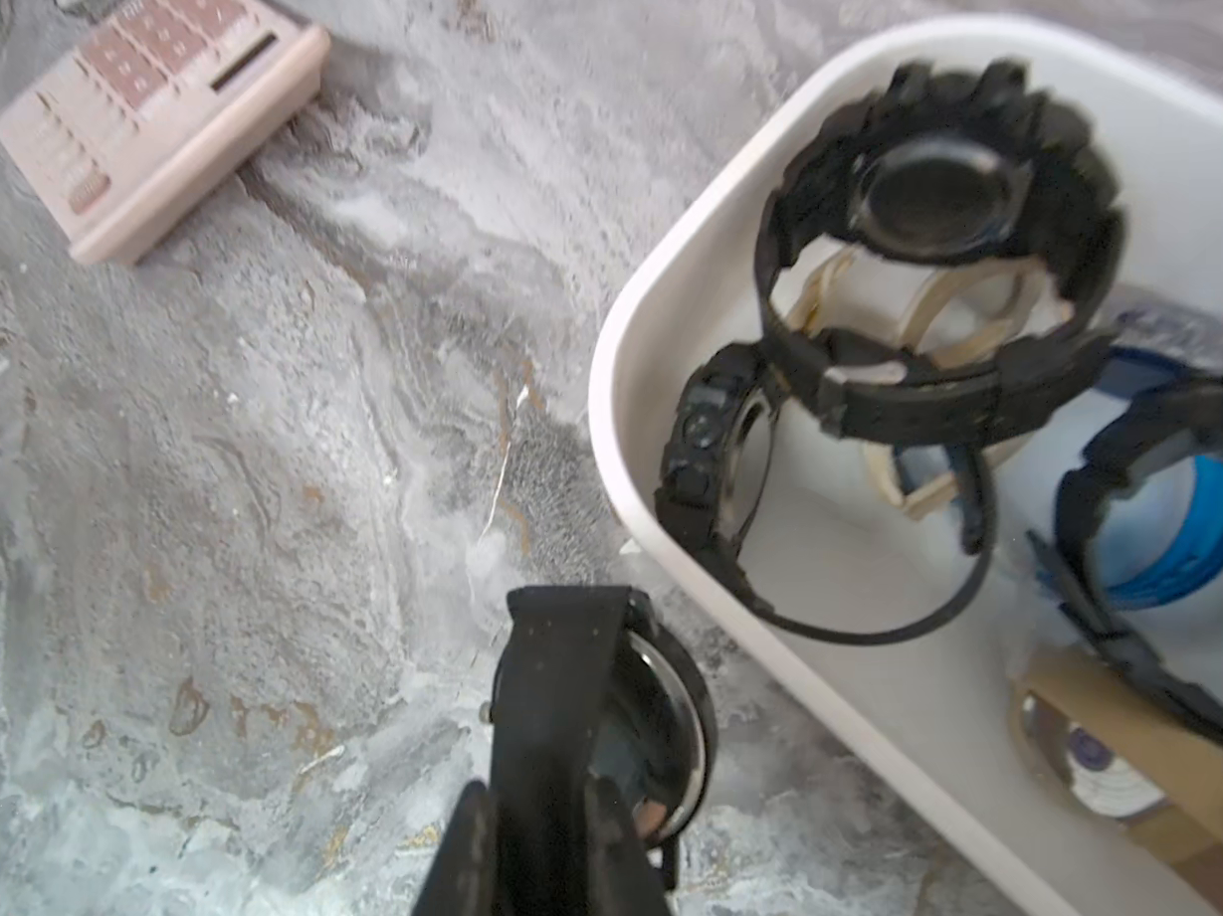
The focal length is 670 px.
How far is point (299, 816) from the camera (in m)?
0.202
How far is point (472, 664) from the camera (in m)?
0.207
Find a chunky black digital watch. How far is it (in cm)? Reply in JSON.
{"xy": [952, 171], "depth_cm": 15.6}
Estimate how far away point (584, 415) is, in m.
0.225
